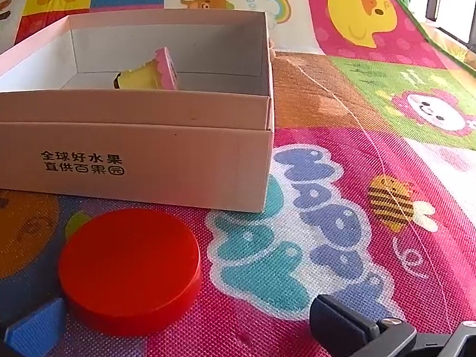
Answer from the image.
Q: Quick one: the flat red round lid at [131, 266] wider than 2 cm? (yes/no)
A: yes
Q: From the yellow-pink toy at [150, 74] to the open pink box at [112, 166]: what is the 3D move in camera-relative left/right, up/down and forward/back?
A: left: 1.4 cm, then down: 6.9 cm, then back: 5.2 cm
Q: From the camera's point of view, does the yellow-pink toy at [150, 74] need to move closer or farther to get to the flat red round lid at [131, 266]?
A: closer
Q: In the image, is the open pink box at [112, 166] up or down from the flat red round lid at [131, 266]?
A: up
